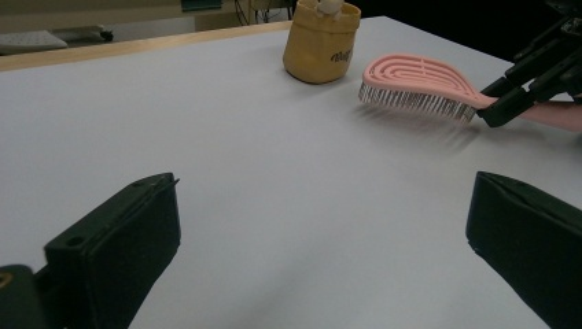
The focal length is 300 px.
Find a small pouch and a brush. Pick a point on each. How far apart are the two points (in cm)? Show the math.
Small pouch: pixel (321, 33), depth ~ 31.5 cm
Brush: pixel (411, 82), depth ~ 27.1 cm
Gap across the image ~ 10.0 cm
Depth gap = 31.5 - 27.1 = 4.4 cm
Distance = sqrt(gap across the image**2 + depth gap**2) = sqrt(10.0**2 + 4.4**2) = 10.9 cm
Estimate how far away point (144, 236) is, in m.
0.071
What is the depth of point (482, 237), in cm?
8.4
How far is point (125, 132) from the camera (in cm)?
24.2
